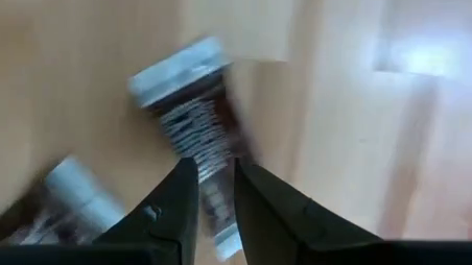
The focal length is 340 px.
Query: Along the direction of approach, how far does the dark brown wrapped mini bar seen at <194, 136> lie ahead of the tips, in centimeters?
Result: Looks like 1.3cm.
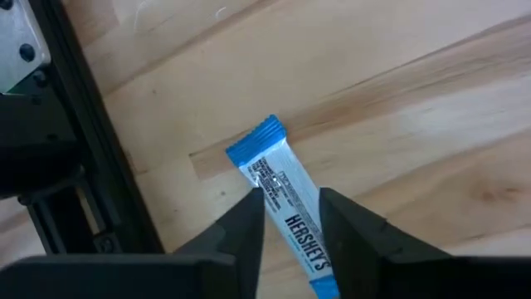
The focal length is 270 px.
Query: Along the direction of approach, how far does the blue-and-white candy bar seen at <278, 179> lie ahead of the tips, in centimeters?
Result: Looks like 2.9cm.
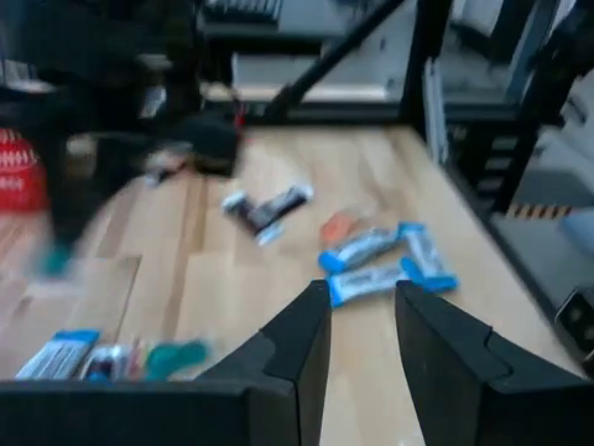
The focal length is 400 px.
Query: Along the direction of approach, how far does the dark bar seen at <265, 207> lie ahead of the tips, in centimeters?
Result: Looks like 32.8cm.
